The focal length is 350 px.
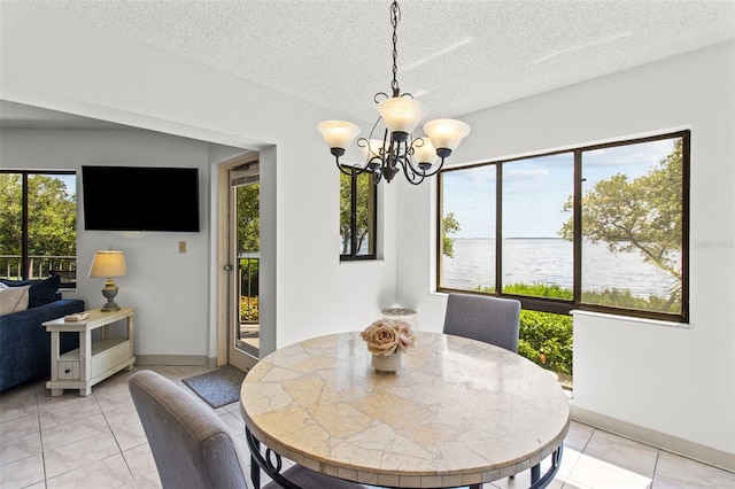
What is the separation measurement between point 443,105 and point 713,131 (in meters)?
1.75

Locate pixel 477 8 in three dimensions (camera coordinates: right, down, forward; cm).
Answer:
(54, -117, 175)

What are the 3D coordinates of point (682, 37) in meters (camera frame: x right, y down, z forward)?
(1.78, -1.17, 1.99)

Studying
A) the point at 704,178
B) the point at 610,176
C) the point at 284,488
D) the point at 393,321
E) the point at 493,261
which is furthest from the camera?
the point at 493,261

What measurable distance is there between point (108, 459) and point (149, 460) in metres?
0.24

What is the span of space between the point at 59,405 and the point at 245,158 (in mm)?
2463

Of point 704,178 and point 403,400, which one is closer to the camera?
point 403,400

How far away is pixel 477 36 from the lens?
1.99 m

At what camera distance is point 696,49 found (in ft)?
6.95

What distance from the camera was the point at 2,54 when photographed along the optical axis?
1.67 meters

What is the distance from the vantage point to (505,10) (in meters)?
1.77

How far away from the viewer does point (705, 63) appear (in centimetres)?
210

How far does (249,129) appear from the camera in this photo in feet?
8.46

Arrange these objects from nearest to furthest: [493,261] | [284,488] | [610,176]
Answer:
[284,488] → [610,176] → [493,261]

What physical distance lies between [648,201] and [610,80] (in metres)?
0.87

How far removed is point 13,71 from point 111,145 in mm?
2106

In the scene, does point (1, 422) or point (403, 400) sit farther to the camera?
point (1, 422)

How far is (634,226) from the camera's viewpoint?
247 cm

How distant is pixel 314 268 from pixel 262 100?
4.53ft

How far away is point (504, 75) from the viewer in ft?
8.03

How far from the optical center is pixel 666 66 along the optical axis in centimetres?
222

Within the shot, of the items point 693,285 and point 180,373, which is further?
point 180,373

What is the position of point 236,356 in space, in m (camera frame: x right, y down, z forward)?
(-1.33, 1.13, 3.55)
